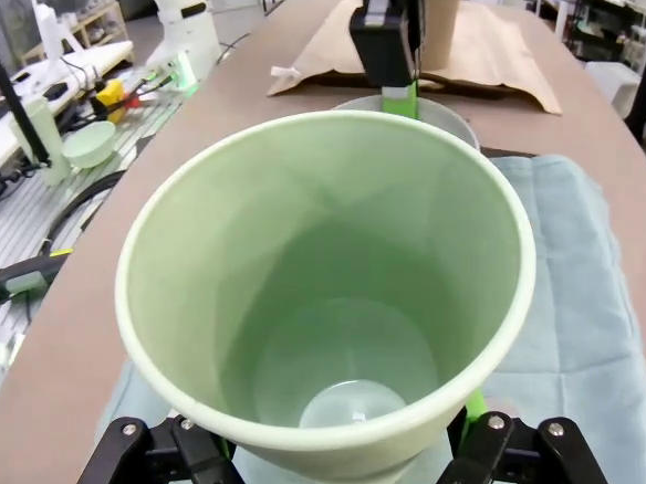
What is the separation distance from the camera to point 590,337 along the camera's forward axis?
0.212 meters

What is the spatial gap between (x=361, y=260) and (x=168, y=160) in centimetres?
33.0

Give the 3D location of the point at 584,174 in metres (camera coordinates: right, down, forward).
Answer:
(0.247, -0.066, 0.319)

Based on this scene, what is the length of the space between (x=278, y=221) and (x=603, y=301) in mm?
226

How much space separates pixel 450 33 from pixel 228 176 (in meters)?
0.464

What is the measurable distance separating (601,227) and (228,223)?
11.42 inches

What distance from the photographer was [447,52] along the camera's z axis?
0.476 m

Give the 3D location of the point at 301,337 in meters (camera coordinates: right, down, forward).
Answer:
(-0.009, 0.039, 0.162)

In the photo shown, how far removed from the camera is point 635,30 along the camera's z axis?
6.568 feet

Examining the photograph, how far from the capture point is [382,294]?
0.504 ft

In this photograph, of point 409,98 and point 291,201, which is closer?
point 291,201

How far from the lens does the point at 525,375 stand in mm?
213

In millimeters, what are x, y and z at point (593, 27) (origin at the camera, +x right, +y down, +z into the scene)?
(1886, -1532, 2064)

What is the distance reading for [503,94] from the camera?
45.6 cm

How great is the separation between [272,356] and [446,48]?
1.555 ft

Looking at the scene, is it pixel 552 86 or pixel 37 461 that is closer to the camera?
pixel 37 461

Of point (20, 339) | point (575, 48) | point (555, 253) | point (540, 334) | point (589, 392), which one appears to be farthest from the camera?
point (575, 48)

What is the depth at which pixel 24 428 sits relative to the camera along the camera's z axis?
0.700ft

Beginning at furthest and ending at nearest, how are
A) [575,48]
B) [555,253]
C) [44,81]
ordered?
[575,48]
[44,81]
[555,253]

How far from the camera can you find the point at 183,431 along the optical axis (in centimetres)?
9.2

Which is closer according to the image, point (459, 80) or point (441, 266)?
point (441, 266)

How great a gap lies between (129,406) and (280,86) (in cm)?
39.4

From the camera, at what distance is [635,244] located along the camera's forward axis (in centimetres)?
28.1
